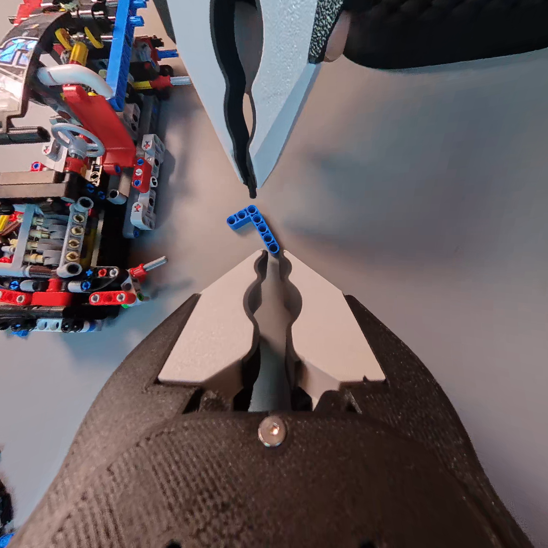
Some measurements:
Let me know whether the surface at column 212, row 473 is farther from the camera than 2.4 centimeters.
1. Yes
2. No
1
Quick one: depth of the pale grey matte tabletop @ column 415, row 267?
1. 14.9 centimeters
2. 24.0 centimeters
1
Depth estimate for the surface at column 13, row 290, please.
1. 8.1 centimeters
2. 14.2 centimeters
2
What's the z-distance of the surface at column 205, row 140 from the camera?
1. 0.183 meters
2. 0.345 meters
1
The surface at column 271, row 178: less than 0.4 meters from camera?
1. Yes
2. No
1
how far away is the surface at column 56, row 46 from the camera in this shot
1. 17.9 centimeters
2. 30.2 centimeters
1
